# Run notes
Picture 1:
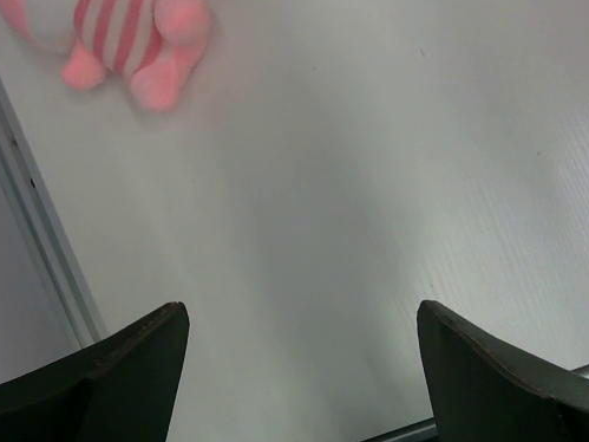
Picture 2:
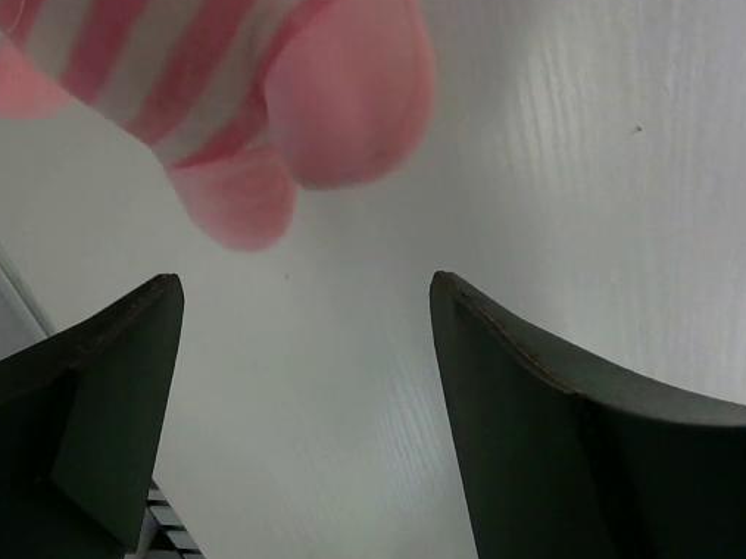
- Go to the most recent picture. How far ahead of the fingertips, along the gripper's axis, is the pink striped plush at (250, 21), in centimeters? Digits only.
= 2.3
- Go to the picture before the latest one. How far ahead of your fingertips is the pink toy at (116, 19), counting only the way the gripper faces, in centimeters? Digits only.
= 25.7
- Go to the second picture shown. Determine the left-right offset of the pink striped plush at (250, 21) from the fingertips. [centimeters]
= left by 1.1
